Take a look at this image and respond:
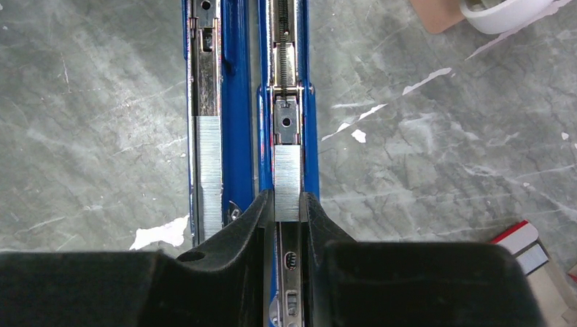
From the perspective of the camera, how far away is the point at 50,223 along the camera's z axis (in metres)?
0.193

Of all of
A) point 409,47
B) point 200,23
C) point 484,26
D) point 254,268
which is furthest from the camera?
point 409,47

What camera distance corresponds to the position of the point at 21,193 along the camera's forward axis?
0.190 metres

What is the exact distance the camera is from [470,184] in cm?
18.3

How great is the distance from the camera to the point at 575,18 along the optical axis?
0.168m

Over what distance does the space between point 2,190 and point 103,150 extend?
0.214 feet

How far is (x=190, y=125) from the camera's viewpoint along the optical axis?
0.155m

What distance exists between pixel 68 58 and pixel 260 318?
0.177 metres

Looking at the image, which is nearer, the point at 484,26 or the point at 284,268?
the point at 484,26

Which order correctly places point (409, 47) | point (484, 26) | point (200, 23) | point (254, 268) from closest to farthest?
1. point (254, 268)
2. point (484, 26)
3. point (200, 23)
4. point (409, 47)

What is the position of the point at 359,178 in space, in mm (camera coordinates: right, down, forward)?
(42, 9, 184)

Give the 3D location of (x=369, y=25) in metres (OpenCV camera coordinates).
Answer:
(0.045, -0.076, 0.171)

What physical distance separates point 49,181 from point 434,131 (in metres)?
0.226

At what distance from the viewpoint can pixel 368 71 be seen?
0.175 m

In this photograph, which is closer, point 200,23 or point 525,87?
point 200,23

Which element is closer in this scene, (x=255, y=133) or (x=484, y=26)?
(x=484, y=26)

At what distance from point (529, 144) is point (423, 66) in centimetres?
7.9

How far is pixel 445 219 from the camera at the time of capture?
18.6cm

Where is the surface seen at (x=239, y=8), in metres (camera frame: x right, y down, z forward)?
(-0.025, -0.080, 0.163)

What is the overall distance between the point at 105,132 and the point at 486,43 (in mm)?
222

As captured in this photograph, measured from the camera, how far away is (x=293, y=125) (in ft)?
0.505

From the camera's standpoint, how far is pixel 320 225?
0.322 feet

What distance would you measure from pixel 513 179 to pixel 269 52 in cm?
15.9
